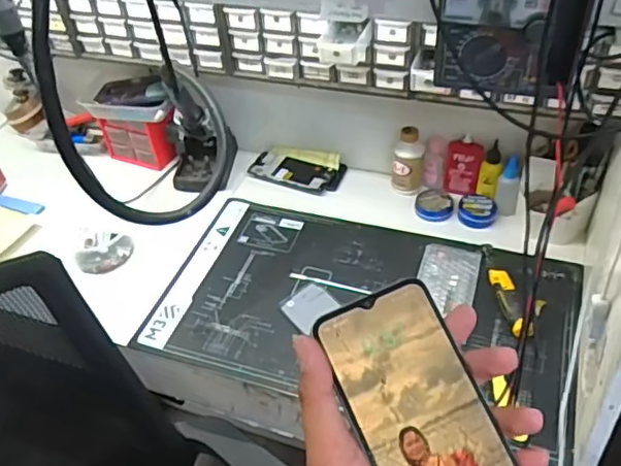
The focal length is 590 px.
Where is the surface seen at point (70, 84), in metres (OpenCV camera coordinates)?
(-0.441, -0.274, 1.086)

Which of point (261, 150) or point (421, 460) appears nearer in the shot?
point (421, 460)

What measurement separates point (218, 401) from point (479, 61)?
58.3 centimetres

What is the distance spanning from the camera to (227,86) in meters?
1.061

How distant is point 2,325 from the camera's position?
730 millimetres

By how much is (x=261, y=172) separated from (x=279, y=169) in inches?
1.26

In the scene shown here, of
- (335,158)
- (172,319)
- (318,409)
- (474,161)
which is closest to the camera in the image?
(318,409)

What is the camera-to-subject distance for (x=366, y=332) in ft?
1.114

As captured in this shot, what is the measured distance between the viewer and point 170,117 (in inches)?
40.10

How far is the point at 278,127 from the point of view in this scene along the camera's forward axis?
109.5 centimetres

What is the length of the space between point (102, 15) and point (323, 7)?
475 millimetres

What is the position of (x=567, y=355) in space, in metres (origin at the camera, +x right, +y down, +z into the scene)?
(0.334, 0.159, 0.767)

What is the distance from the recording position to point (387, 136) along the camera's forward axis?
1.015 metres

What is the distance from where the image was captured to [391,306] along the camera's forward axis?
0.345 m

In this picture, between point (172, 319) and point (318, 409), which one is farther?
point (172, 319)

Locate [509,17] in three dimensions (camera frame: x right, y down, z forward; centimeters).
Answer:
(16.6, -18.1, 49.4)

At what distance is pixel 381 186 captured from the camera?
3.388 feet

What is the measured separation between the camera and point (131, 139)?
3.606 feet

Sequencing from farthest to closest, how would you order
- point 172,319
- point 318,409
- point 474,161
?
point 474,161 > point 172,319 > point 318,409

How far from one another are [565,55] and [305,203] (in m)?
0.563

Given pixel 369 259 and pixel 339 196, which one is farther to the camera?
pixel 339 196

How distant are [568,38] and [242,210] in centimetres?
62.7

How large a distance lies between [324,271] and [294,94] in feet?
1.109
